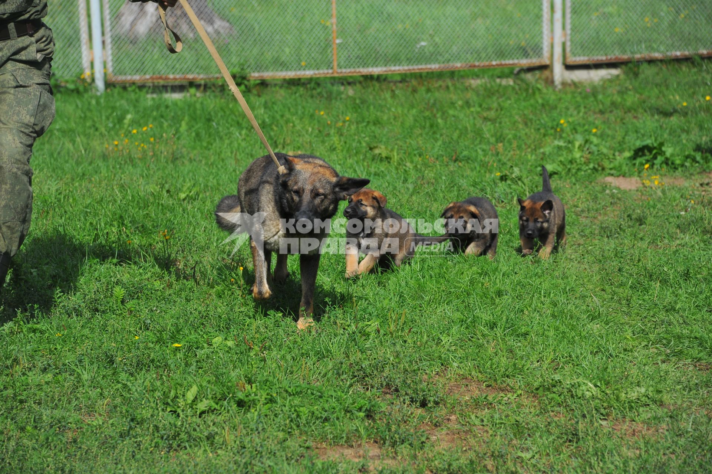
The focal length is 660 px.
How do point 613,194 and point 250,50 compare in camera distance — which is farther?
point 250,50

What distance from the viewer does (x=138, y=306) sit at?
5363 millimetres

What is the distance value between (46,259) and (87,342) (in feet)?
5.27

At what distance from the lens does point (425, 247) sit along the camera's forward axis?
7.03 metres

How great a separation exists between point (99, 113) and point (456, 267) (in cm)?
681

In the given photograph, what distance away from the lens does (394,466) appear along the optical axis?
360 centimetres

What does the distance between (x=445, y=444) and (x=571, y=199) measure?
17.4ft

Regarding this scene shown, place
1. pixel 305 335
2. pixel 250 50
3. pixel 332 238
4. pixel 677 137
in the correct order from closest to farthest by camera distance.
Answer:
pixel 305 335 → pixel 332 238 → pixel 677 137 → pixel 250 50

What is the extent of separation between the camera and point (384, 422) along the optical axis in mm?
3975

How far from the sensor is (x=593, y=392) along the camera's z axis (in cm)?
425

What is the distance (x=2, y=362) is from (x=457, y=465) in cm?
311

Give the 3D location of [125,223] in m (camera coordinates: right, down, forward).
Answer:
(-2.37, -0.14, 6.76)

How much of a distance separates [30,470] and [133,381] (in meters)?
1.00

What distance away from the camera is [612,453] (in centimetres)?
365

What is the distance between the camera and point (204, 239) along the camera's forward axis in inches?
261

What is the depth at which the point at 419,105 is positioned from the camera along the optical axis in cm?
1101

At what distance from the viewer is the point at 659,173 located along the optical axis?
30.0 feet

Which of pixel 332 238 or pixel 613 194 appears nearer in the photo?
pixel 332 238

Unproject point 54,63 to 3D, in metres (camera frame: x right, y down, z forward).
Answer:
(-5.26, -3.02, 11.51)

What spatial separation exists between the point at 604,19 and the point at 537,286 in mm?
8488

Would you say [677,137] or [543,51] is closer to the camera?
[677,137]

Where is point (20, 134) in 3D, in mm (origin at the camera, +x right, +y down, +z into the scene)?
(-2397, -732, 4715)

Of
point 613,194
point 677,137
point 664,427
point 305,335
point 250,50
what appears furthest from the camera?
point 250,50
